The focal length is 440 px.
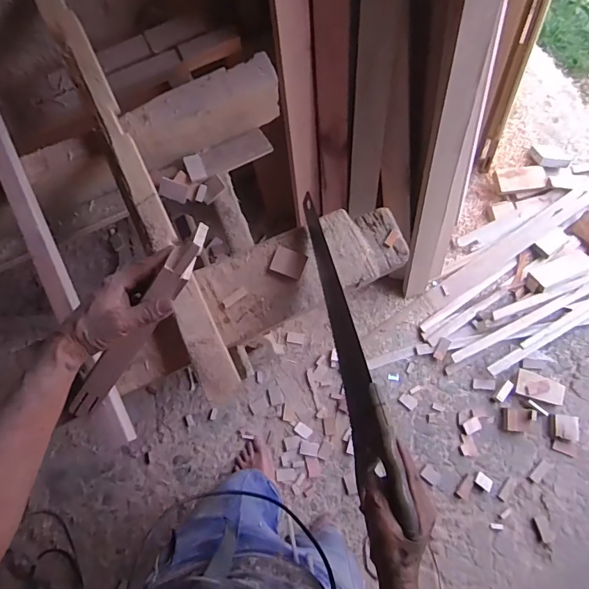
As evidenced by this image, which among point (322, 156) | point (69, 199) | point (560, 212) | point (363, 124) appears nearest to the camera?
point (69, 199)

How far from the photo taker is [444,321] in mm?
1406

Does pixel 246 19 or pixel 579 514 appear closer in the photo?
pixel 246 19

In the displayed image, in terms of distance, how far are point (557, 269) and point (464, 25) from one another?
3.108 ft

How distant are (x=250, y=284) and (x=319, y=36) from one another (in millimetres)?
538

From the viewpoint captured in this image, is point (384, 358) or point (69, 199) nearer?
point (69, 199)

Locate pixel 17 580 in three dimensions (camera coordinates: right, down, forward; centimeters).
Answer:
(-79.5, 82.1, 124.7)

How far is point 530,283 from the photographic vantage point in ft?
4.612

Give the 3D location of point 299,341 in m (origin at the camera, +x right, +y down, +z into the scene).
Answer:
(0.017, 0.150, 1.392)

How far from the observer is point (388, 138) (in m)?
1.023

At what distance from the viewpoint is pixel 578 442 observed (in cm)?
133.8

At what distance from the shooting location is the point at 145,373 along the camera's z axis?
69.6 cm

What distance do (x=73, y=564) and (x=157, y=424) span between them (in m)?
0.432

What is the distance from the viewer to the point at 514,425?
1.354m

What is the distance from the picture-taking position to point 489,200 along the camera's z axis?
1470 mm

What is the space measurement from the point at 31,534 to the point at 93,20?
4.416 ft

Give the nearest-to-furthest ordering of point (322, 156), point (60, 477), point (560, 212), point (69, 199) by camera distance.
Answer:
point (69, 199), point (322, 156), point (60, 477), point (560, 212)

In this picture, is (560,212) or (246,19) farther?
(560,212)

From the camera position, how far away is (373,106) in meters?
0.966

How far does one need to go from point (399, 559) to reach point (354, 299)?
99.9cm

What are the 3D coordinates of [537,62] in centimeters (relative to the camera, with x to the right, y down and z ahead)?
(92.5, -88.2, 165.3)

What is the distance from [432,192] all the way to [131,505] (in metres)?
1.219

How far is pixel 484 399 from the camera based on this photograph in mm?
1372
